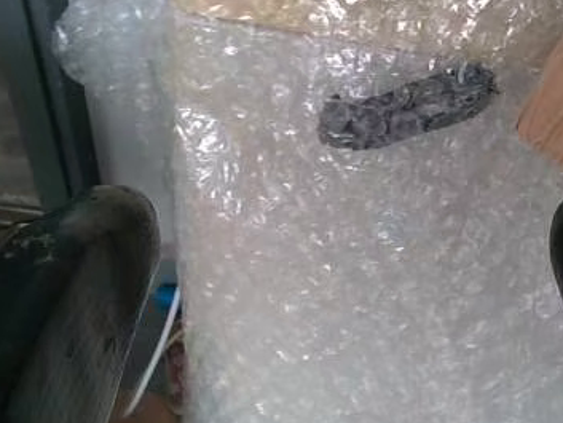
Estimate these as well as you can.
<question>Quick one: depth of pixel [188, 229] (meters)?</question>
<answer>0.239 meters.</answer>
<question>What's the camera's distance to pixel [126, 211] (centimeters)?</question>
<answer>9.4 centimeters.</answer>
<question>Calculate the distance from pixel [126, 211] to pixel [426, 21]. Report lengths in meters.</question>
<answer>0.113 meters.</answer>
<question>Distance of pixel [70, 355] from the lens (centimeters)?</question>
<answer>7.0 centimeters.</answer>
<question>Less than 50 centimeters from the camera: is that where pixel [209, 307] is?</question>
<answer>Yep.</answer>
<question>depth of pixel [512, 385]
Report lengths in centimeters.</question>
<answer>21.7 centimeters.</answer>
